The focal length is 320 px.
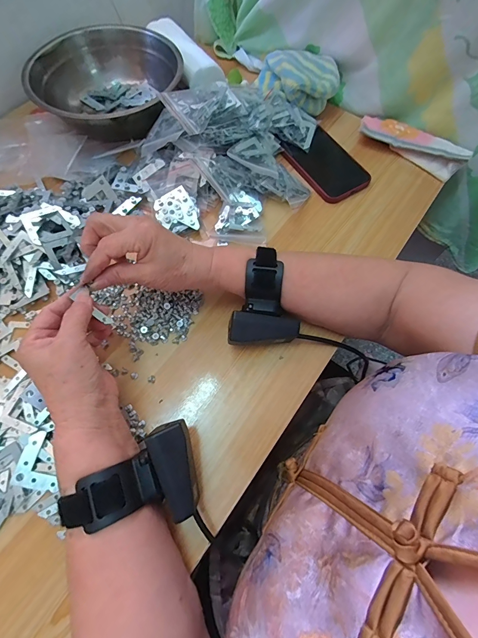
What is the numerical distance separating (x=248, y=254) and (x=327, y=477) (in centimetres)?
20.1

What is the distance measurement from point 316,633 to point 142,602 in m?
0.125

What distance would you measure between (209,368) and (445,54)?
0.482 metres

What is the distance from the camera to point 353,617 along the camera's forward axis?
0.151 metres

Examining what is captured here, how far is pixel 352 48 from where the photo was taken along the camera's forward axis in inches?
17.87

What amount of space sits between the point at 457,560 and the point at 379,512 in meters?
0.042

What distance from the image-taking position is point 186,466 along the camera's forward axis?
0.868 feet

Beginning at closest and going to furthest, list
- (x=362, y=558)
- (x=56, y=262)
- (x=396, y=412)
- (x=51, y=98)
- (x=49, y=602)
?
(x=362, y=558), (x=396, y=412), (x=49, y=602), (x=56, y=262), (x=51, y=98)

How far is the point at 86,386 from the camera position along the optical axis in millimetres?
253

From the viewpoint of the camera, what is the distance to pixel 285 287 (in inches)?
12.33

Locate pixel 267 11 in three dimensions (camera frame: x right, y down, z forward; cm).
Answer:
(4.3, -45.5, 45.2)

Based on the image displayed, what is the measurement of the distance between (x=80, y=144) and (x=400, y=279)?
1.422 feet

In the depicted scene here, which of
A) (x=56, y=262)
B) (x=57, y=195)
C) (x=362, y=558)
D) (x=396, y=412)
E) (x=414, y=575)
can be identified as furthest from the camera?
(x=57, y=195)

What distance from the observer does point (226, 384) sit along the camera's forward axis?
333mm

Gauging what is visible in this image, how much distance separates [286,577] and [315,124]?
501 millimetres

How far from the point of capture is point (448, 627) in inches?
4.86

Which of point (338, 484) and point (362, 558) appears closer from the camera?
point (362, 558)

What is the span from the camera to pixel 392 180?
0.443 meters

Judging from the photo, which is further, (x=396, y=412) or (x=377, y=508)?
(x=396, y=412)

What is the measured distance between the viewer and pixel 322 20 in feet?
1.454

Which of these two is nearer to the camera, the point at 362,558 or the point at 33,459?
the point at 362,558

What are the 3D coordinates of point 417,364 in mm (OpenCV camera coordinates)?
(122, 30, 218)

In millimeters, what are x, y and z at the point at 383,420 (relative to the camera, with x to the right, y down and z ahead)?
(90, 63, 201)
